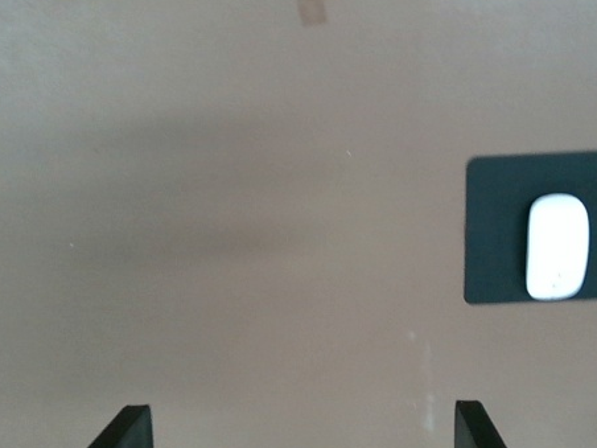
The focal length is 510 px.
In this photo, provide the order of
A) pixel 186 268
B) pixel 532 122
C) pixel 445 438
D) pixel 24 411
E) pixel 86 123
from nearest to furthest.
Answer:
pixel 532 122, pixel 86 123, pixel 186 268, pixel 445 438, pixel 24 411

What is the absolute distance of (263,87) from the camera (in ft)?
1.59

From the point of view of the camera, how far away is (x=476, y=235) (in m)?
0.52

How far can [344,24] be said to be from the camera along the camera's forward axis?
460 mm

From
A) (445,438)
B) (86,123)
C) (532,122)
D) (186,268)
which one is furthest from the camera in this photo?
(445,438)

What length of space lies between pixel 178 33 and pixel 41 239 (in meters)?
0.27

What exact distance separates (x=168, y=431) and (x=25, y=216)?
0.30 metres

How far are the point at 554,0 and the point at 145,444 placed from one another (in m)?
0.47

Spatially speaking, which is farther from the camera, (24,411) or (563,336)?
(24,411)

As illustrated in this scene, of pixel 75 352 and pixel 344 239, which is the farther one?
pixel 75 352

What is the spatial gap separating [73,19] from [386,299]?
41.0 centimetres

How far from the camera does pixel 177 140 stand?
51.2 centimetres

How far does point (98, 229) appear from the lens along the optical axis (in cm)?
55.4

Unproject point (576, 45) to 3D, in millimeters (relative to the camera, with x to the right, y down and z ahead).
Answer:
(254, -163, 444)

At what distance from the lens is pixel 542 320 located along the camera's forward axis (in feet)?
1.78

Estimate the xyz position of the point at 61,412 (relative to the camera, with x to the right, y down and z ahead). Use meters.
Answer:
(-0.286, 0.229, 0.642)

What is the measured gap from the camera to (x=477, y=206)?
0.51m

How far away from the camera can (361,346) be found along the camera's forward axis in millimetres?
573

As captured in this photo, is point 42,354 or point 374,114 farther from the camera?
point 42,354

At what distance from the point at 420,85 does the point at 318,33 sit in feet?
0.35

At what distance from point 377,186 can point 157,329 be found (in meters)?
0.29

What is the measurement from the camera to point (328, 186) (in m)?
0.51

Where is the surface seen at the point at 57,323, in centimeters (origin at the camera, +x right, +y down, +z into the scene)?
(-27.1, 11.2, 59.9)
